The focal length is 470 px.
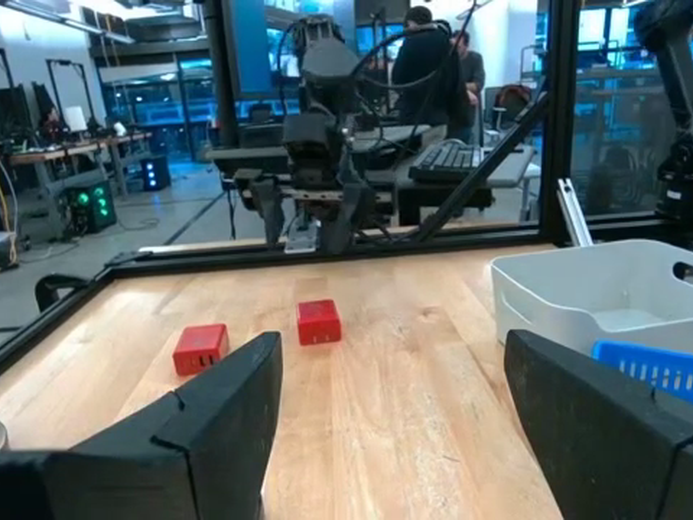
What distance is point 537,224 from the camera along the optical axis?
811mm

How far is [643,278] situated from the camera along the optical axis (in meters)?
0.508

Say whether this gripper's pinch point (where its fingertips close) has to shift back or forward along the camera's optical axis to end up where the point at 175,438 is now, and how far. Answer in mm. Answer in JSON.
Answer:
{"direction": "back", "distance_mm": 49}

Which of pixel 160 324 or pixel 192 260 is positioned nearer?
pixel 160 324

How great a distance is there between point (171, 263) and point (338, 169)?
0.395 metres

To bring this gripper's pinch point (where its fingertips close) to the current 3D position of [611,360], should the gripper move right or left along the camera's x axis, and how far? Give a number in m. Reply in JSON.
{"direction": "right", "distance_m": 0.151}

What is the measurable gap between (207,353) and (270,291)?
217mm

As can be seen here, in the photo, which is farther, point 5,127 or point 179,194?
point 179,194

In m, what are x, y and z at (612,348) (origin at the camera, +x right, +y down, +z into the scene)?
(0.161, 0.054, 0.280)

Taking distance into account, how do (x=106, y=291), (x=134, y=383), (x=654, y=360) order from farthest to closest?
(x=106, y=291) → (x=134, y=383) → (x=654, y=360)

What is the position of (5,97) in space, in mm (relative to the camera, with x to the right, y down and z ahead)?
(-3073, -1461, 4192)

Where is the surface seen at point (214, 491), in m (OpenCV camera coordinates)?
(-0.019, 0.034, 0.067)

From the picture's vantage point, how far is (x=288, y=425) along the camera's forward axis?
0.384 metres

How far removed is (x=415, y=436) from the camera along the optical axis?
359 millimetres

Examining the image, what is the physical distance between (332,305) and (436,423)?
0.680 ft

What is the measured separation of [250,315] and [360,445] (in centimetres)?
28.0

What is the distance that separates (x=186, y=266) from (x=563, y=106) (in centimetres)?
64.1

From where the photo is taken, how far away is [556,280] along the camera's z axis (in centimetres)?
50.4

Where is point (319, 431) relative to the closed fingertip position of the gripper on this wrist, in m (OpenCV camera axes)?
(-0.032, 0.117, 0.264)

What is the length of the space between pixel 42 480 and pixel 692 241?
0.971m

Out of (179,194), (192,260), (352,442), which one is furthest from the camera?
(179,194)

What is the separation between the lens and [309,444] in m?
0.361

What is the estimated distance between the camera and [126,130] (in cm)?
504.5

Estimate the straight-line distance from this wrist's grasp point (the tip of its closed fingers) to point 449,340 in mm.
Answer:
406

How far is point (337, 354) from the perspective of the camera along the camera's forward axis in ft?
1.592

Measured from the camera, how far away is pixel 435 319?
0.545 meters

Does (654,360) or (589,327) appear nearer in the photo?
(654,360)
